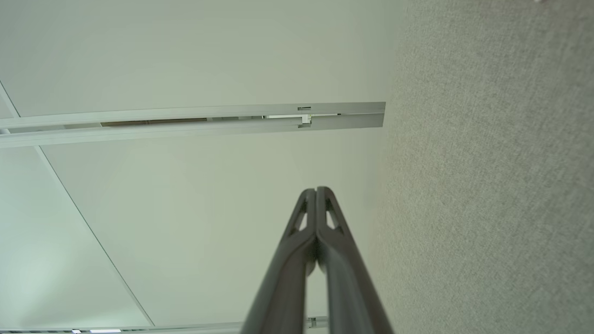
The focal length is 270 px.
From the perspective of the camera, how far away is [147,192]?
881mm

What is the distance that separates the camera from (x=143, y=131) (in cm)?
76.8

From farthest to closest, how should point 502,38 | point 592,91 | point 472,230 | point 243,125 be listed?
point 243,125 → point 472,230 → point 502,38 → point 592,91

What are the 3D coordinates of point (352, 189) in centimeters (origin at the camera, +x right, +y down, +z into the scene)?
(18.6, 7.5, 87.7)

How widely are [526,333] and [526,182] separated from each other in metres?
0.09

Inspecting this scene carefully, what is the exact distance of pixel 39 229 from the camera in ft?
3.12

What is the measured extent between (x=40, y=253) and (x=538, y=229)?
144.3 cm

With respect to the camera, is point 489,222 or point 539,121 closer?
point 539,121

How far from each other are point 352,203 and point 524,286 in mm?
763

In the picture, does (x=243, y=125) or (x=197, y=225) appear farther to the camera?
(x=197, y=225)

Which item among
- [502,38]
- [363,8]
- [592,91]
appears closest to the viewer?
[592,91]

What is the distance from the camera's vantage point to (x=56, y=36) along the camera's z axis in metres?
0.64

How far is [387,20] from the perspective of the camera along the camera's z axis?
0.62 m

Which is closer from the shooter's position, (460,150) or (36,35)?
(460,150)

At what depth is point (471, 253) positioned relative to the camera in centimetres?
19.6

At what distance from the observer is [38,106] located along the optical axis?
726mm

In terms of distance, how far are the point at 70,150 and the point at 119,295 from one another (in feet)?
2.34

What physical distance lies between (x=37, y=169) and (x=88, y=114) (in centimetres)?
32.2

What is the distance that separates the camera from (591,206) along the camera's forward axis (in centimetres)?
11.4

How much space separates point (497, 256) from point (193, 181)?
0.83 m

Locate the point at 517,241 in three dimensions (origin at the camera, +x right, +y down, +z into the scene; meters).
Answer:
(0.136, 0.046, 0.154)

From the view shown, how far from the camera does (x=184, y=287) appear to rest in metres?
1.14

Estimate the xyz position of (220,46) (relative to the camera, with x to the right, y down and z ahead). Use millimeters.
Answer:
(-184, -289, 648)
